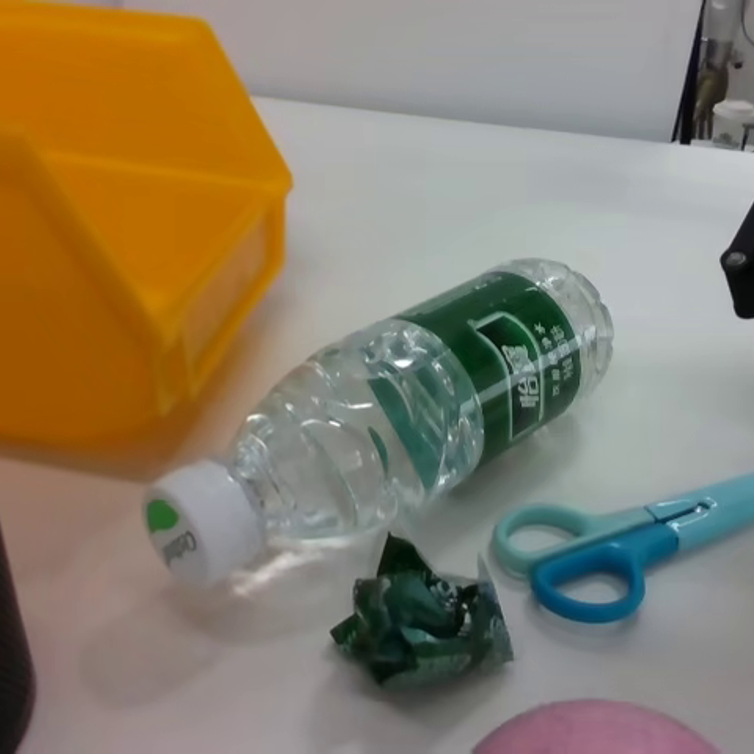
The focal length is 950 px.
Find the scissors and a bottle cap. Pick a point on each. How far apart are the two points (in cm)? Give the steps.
Scissors: pixel (622, 542), depth ≈ 29.8 cm
Bottle cap: pixel (203, 525), depth ≈ 24.9 cm
Offset across the image ≈ 12.0 cm
Depth offset = 29.8 - 24.9 = 4.9 cm
Distance = √(offset across the image² + depth offset²) = √(12.0² + 4.9²) = 13.0 cm
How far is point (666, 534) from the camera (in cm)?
30.4
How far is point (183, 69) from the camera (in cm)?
37.9
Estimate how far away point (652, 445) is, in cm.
36.1
